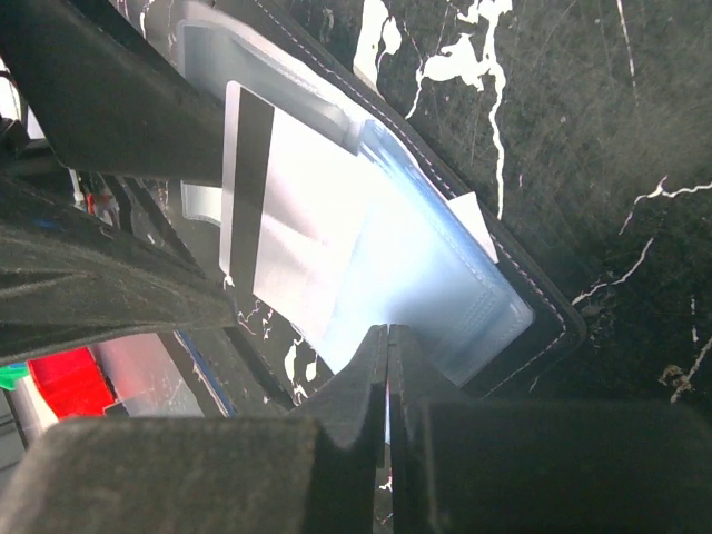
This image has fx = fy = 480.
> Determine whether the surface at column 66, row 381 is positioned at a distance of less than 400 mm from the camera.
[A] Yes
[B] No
[B]
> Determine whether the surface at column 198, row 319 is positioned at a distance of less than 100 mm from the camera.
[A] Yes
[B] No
[B]
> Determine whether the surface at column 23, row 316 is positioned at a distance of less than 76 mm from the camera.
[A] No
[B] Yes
[A]
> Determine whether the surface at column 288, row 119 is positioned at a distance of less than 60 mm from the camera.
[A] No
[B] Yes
[A]
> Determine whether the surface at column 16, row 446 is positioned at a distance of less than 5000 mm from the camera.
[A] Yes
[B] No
[A]
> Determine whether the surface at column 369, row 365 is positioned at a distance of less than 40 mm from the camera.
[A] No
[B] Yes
[A]
